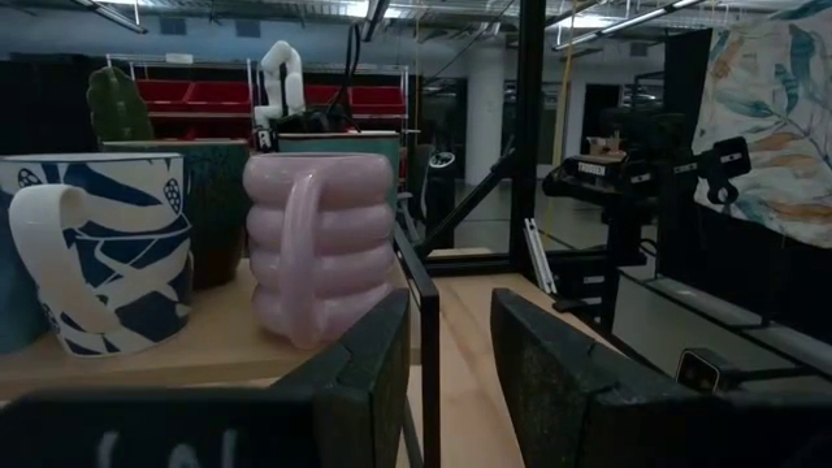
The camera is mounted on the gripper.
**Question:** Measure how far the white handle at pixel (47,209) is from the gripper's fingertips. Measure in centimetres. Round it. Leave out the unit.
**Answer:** 19

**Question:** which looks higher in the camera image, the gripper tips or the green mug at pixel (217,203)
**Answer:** the green mug at pixel (217,203)

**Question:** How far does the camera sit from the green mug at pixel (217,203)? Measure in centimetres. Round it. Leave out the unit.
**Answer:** 31

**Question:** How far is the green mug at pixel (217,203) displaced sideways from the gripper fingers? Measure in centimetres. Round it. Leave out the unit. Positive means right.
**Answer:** -16

